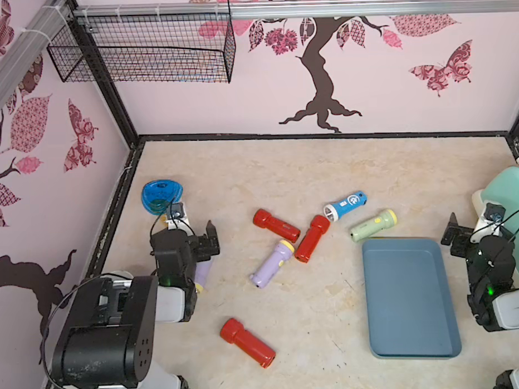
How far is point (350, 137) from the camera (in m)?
1.24
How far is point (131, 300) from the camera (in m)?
0.50
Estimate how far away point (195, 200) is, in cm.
109.3
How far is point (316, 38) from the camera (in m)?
1.05
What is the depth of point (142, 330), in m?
0.48
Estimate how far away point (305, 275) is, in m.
0.95
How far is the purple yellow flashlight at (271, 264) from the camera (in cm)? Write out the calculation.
Endpoints: (252, 285), (290, 242)
Actual span ≈ 12.9 cm
Apparent span = √((290 - 252)² + (285 - 242)²) = 57 px
Focal length ≈ 400 px
Distance from the camera = focal length × actual span / apparent span = 400 × 12.9 / 57 = 90.5 cm
